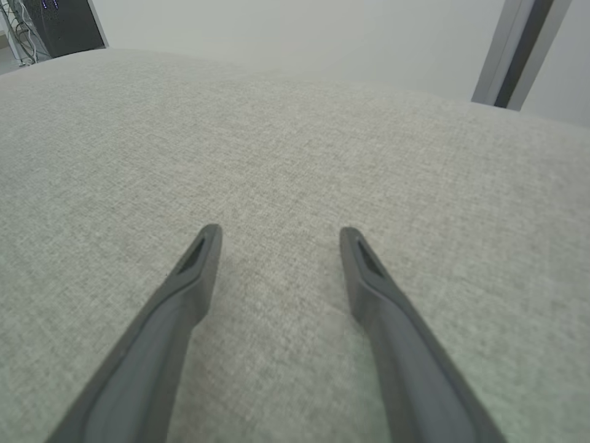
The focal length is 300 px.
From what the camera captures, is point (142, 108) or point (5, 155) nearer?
point (5, 155)

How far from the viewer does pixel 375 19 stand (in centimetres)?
47.7

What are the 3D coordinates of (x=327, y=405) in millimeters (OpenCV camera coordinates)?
(8, 47, 77)

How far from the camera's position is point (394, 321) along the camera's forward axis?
2.86 inches

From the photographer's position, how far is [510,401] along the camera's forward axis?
0.250 feet

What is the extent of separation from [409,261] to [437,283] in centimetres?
1.1

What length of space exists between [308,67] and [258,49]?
0.409 feet

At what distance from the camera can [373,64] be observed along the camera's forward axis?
52.0cm

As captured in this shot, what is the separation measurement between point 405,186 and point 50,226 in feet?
0.529

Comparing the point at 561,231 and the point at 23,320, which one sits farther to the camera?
the point at 561,231

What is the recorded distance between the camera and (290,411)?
0.076m

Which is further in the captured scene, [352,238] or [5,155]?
[5,155]

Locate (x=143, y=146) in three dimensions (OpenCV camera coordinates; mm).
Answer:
(-91, -45, 176)

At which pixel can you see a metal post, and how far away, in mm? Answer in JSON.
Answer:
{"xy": [519, 49], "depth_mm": 418}

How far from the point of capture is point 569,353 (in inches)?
3.31

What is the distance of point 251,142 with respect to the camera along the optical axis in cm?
17.3

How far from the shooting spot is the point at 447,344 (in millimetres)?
87

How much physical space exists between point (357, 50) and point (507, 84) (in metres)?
0.239
